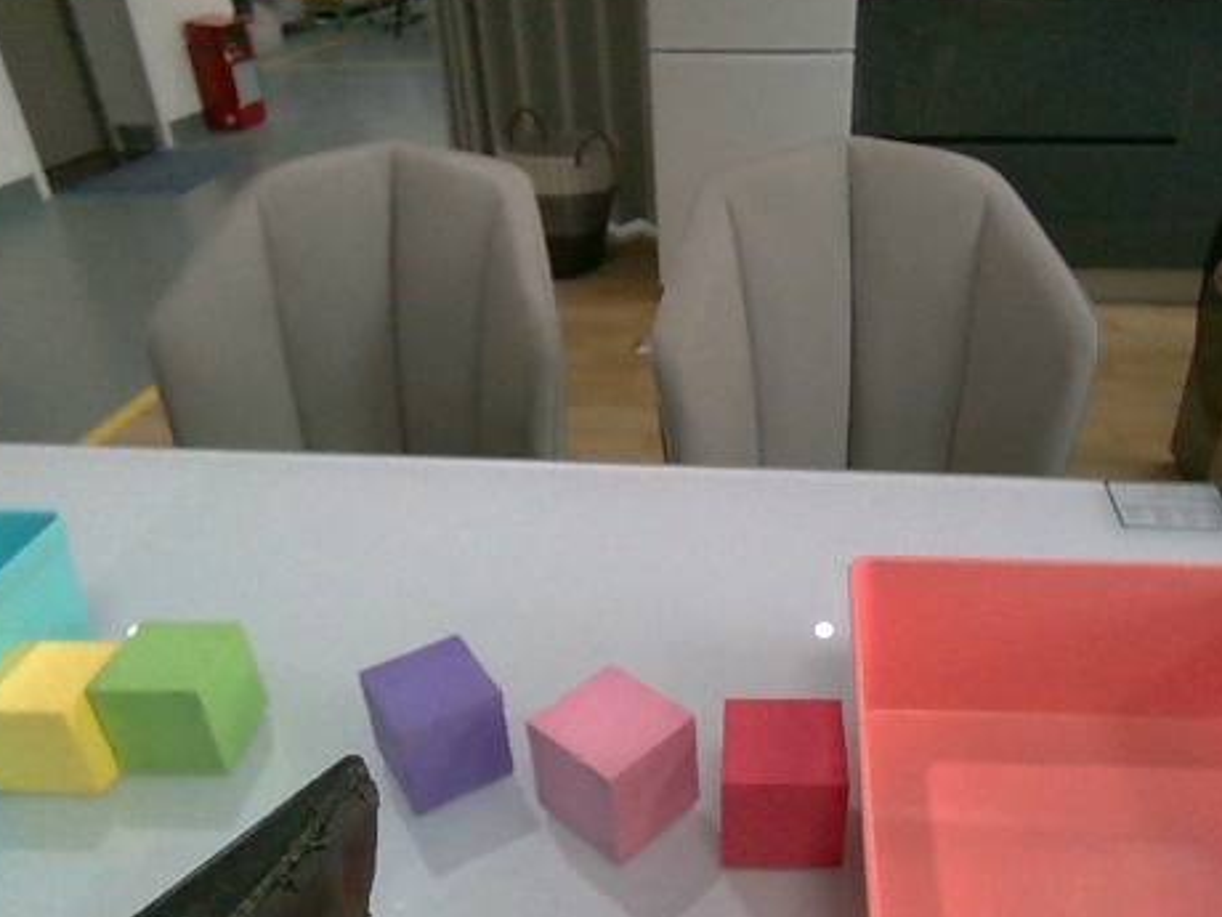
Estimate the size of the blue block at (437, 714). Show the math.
Physical span ≈ 8.2 cm
Edges: (413, 653), (468, 791)
Span in pixels = √((468 - 413)² + (791 - 653)²) = 149 px
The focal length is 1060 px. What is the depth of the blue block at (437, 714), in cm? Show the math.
Depth = focal length · physical span / span in pixels = 1060 · 8.2 / 149 = 58.3 cm
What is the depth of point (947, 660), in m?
0.613
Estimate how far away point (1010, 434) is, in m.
1.056
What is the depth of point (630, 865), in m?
0.543
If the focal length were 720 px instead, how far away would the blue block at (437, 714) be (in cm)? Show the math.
Depth = focal length · physical span / span in pixels = 720 · 8.2 / 149 = 39.6 cm
